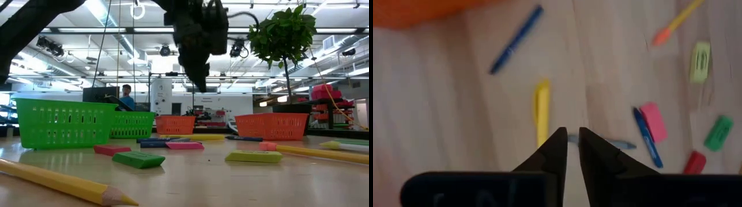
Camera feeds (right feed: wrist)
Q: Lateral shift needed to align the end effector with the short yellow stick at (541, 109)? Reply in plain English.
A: It's 29 millimetres to the left.
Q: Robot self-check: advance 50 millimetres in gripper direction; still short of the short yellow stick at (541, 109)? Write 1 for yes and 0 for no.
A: 1
